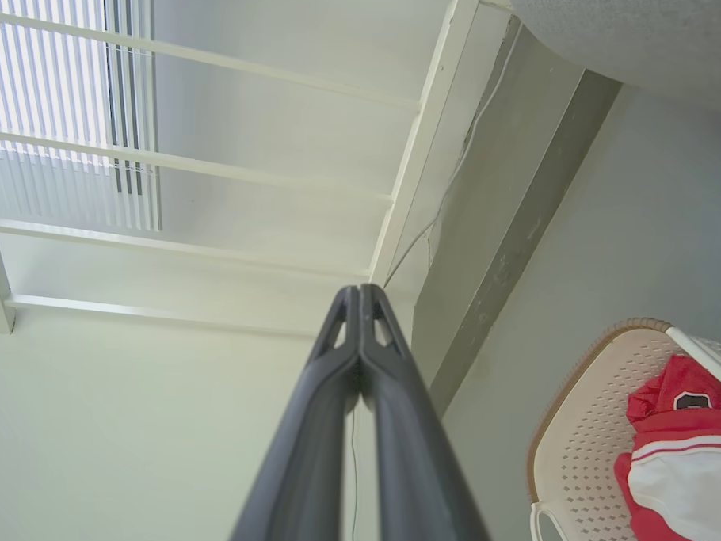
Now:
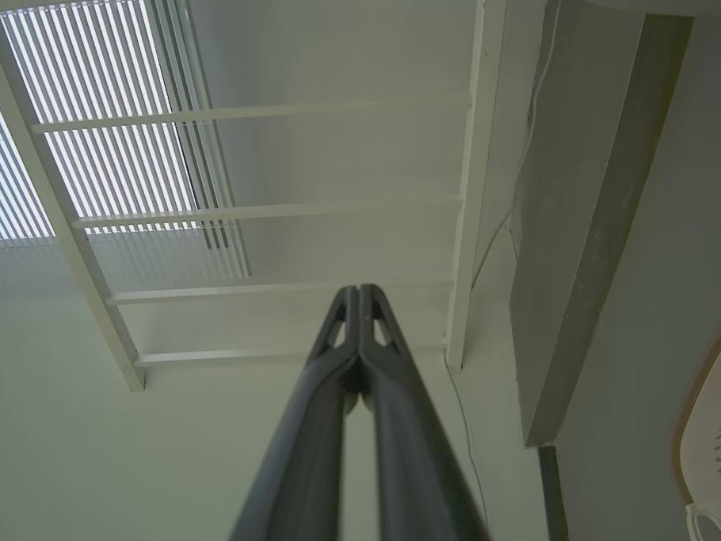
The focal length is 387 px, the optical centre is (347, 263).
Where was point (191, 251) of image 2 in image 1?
[96, 190]
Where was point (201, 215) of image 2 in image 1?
[117, 152]
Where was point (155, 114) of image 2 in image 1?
[86, 28]
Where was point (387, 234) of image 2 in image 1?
[314, 218]
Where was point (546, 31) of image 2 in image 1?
[498, 63]
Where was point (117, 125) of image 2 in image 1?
[37, 28]
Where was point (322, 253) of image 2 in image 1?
[244, 224]
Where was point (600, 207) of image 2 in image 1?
[510, 233]
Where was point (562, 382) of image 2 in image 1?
[445, 386]
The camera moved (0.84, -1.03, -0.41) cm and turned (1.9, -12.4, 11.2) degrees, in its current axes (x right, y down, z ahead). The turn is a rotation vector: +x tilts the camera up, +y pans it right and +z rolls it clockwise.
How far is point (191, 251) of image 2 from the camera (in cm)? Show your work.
In image 1: (96, 190)
Lens distortion: small
With the camera's turn undone = (96, 190) rotated by (-1.9, 12.4, -11.2) degrees = (195, 247)
Parallax in x = 195 - 191 = 4 px, too small to triangulate
Depth by eye ~ 97.8 cm
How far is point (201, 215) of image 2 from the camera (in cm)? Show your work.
In image 1: (117, 152)
Lens distortion: small
With the camera's turn undone = (117, 152) rotated by (-1.9, 12.4, -11.2) degrees = (206, 210)
Parallax in x = 206 - 201 = 5 px, too small to triangulate
Depth by eye ~ 80.3 cm
